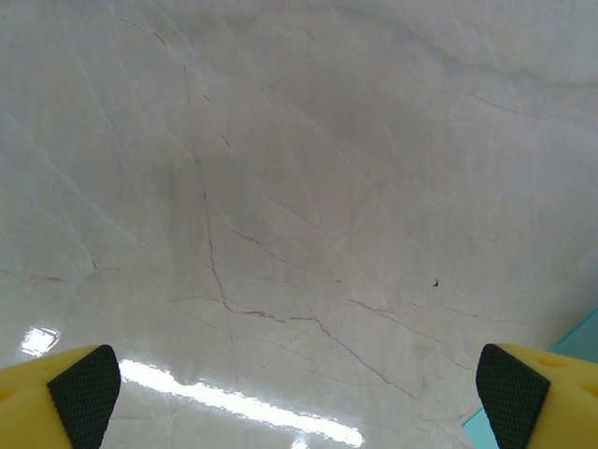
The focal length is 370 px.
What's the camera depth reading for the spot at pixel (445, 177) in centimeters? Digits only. 15.2
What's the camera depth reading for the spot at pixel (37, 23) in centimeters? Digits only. 11.4
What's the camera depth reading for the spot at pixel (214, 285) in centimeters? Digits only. 13.4
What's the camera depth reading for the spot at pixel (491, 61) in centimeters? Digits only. 15.2
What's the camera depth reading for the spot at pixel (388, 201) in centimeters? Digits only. 14.7
